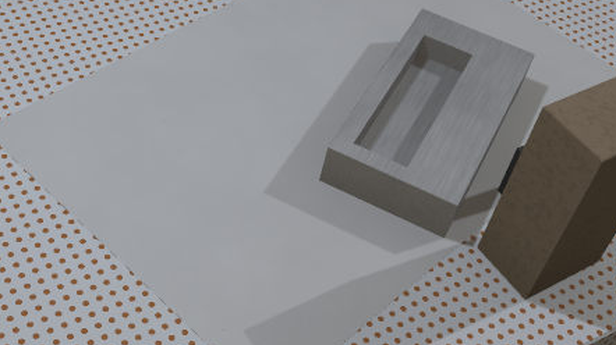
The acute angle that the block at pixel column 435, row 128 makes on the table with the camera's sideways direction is 65 deg.
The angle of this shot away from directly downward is 44 deg.
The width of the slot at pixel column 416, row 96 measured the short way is 4cm.
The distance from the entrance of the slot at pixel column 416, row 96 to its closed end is 2cm.
